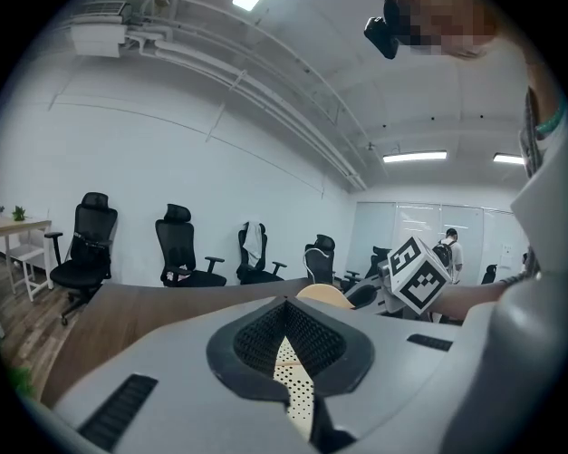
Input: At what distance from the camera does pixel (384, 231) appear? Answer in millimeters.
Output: roughly 2983 mm
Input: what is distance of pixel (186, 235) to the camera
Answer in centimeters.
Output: roughly 138.2 cm
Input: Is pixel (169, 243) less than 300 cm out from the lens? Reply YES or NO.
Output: YES
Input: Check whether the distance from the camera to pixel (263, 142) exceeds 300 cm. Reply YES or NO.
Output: NO
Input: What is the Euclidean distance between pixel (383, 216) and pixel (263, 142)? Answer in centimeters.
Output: roughly 325.1 cm
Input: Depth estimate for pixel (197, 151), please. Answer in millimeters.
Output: roughly 1448 mm
